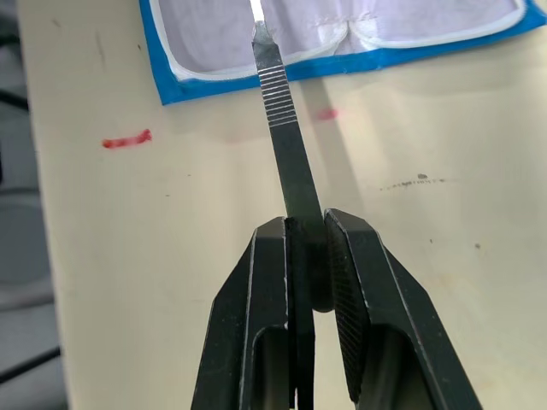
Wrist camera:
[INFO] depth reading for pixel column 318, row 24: 157mm
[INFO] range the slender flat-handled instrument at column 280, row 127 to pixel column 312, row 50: 68mm
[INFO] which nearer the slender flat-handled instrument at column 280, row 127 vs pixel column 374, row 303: Pixel column 374, row 303
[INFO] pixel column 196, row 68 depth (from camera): 149mm
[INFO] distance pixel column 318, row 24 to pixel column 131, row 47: 87mm
